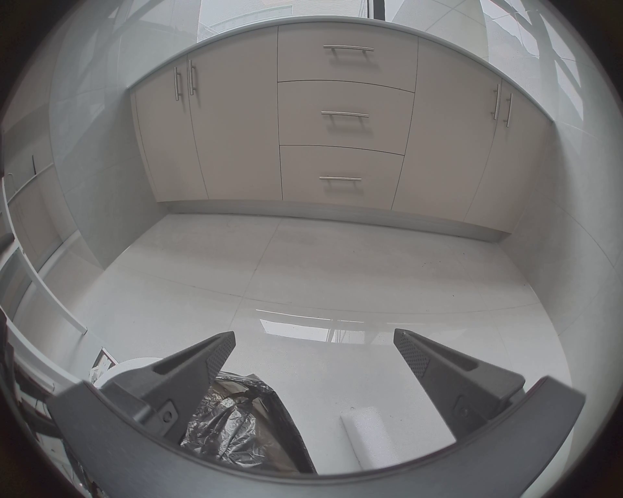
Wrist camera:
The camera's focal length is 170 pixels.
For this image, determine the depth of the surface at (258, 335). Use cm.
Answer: ~36.3 cm.
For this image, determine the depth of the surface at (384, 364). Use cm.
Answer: ~31.0 cm.
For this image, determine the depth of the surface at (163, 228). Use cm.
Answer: ~72.6 cm.
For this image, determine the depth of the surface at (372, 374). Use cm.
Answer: ~29.5 cm.
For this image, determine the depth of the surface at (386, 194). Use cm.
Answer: ~60.4 cm.
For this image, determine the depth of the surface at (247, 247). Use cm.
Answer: ~61.8 cm.
